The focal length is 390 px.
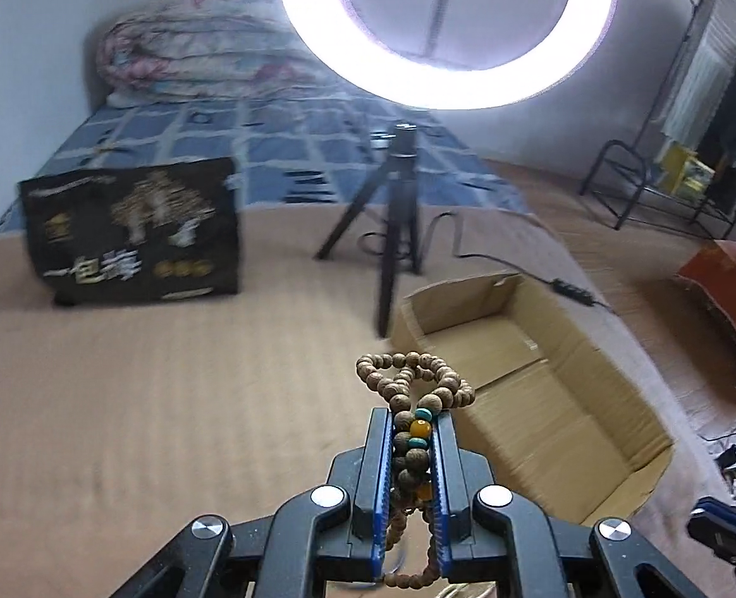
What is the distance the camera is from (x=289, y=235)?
47.7 cm

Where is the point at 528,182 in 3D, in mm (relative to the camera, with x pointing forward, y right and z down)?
(1714, 764, -577)

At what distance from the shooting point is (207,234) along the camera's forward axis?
1.097 feet

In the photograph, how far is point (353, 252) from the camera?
47.8 centimetres

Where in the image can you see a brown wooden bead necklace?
(415, 381)

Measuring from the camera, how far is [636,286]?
1.233 metres

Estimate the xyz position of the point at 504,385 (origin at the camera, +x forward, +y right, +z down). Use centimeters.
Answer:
(35.6, 13.2, 8.4)

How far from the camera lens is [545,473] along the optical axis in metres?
0.289

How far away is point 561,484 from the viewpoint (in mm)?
282

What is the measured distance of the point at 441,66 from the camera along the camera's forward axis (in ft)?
0.868

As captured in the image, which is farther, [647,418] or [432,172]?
[432,172]

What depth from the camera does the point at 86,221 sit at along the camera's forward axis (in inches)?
11.36

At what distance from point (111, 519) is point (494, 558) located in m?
0.281

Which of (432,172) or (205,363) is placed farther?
(432,172)

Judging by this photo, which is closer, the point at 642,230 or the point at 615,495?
the point at 615,495

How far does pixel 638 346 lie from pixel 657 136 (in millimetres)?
1863

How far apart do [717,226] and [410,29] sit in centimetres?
332.9

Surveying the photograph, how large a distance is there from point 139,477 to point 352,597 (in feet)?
0.583
